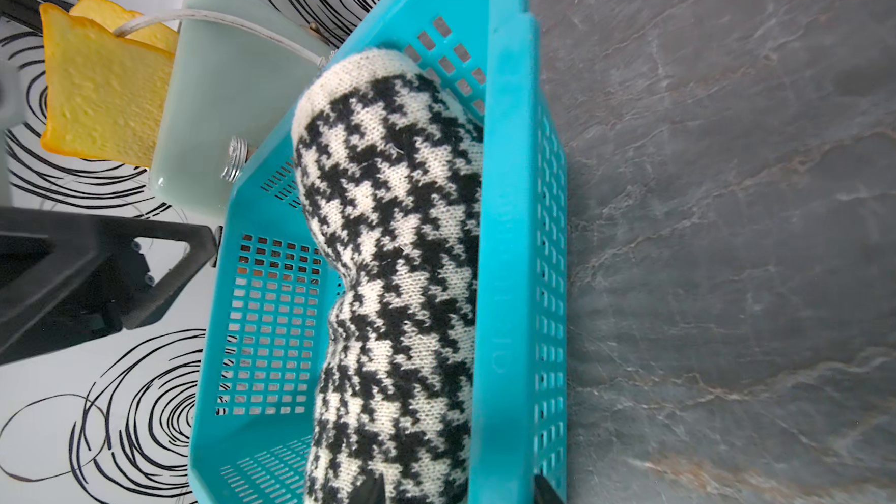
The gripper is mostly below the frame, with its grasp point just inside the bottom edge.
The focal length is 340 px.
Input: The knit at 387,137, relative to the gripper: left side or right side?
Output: With the gripper as reference, the knit at 387,137 sits to the left.
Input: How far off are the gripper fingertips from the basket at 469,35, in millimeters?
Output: The distance from the fingertips to the basket at 469,35 is 184 mm.
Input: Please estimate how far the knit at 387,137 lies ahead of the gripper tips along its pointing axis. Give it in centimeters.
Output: Looking down the gripper's axis, the fingertips are behind the knit at 387,137 by 11.3 cm.
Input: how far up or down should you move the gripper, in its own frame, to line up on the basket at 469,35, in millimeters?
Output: The up/down move of the end effector in its own frame that lines it up with the basket at 469,35 is 120 mm up.
